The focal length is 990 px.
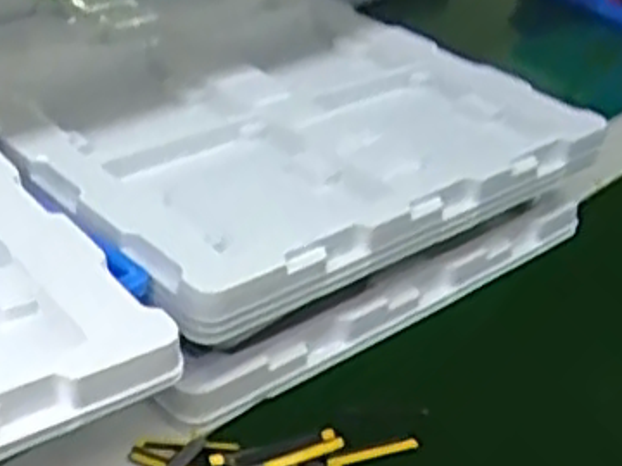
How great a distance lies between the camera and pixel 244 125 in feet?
1.66

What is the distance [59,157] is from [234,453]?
0.16 metres

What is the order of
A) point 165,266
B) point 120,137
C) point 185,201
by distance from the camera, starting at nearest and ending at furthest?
1. point 165,266
2. point 185,201
3. point 120,137

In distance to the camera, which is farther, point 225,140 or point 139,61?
point 139,61

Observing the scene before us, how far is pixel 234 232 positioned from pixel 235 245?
1.1 centimetres

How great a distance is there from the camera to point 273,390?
41.5 centimetres

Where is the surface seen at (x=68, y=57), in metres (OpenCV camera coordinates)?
(-0.134, -0.097, 0.542)

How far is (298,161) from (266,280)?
11.1cm

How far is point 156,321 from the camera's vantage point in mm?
324

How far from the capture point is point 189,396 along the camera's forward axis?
0.39 meters

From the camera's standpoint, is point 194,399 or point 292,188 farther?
point 292,188

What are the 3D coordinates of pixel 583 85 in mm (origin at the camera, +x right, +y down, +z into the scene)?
(296, -161, 1098)

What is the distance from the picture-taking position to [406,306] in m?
0.47

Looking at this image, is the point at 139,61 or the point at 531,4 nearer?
the point at 139,61

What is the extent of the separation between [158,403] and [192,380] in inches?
0.64

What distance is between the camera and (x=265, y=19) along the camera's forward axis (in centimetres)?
64.7

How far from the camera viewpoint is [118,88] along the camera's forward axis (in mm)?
531

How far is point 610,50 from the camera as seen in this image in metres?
1.02

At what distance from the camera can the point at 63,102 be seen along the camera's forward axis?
0.50 metres

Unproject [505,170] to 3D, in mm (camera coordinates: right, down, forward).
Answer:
(96, -31, 498)

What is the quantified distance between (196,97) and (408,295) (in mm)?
159

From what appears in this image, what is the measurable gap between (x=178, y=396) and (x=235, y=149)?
0.458 feet

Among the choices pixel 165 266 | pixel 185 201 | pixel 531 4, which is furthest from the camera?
pixel 531 4
